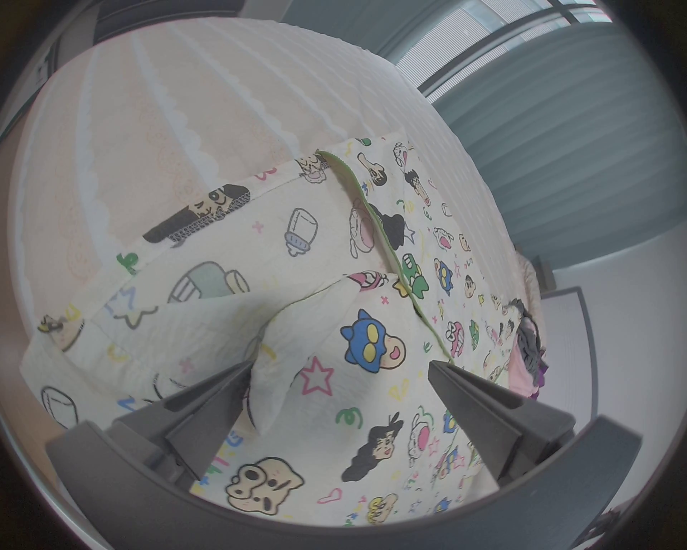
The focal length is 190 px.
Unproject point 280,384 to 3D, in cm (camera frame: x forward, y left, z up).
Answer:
(8.9, 3.3, -5.8)

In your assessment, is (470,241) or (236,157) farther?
(470,241)

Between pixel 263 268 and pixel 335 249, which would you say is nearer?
pixel 263 268

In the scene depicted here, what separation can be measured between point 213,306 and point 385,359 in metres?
0.124

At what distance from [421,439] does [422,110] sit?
36.36 inches

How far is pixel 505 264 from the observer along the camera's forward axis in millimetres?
602

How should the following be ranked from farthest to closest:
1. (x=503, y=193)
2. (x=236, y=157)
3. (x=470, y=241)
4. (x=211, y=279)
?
(x=503, y=193) → (x=470, y=241) → (x=236, y=157) → (x=211, y=279)

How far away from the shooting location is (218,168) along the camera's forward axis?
0.102m

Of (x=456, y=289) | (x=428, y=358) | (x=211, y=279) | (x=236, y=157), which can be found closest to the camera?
(x=211, y=279)

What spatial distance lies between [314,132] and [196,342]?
0.671 ft

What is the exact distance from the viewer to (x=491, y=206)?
740 mm

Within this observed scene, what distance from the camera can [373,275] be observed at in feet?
0.479

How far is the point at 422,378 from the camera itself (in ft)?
0.510

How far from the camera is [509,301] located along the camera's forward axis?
20.30 inches

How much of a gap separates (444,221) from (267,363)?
0.308 metres

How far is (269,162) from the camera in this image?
125 mm

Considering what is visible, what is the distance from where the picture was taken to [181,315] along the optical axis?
7.3 cm

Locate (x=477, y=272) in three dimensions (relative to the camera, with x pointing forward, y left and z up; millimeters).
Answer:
(310, -256, 5)

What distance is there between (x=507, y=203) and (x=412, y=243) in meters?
1.608

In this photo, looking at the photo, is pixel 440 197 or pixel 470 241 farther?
pixel 470 241

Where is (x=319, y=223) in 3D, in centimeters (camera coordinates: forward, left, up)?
(13.6, 1.7, 3.8)

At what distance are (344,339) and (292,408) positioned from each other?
0.179ft

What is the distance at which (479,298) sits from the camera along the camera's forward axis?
0.304m
